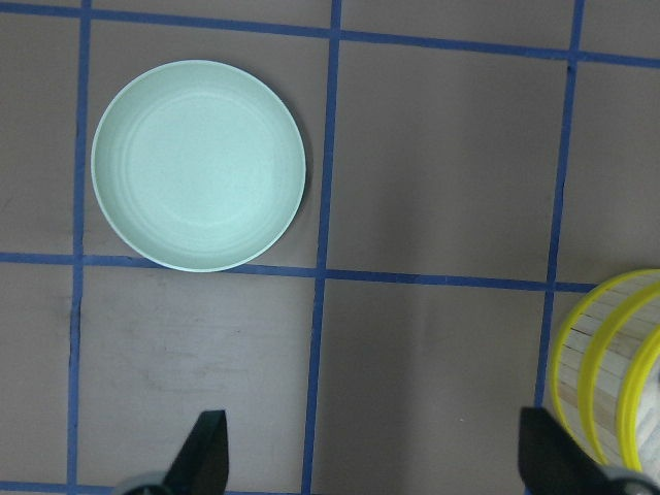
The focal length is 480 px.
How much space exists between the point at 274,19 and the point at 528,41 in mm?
258

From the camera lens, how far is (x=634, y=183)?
50.1 cm

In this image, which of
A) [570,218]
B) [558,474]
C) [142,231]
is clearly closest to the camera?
[558,474]

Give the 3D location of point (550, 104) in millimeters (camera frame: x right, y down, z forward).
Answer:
(223, -147, 492)

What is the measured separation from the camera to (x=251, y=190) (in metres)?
0.48

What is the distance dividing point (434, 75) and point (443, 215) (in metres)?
0.14

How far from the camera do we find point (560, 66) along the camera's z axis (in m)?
0.49

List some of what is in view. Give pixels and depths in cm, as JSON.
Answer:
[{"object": "table", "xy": [433, 175], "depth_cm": 49.0}]

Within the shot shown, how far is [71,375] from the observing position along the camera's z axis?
484 mm

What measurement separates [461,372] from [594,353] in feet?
0.42

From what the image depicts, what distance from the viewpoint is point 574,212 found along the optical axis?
1.640 feet

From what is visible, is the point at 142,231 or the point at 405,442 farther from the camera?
the point at 405,442

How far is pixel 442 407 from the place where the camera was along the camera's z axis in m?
0.51

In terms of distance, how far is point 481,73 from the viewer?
19.15 inches

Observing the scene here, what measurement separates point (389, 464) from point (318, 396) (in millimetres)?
107

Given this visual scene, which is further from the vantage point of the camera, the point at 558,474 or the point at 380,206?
the point at 380,206

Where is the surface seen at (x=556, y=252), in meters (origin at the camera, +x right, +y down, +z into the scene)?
(0.233, 0.006, 0.501)

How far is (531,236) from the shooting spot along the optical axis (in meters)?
0.50
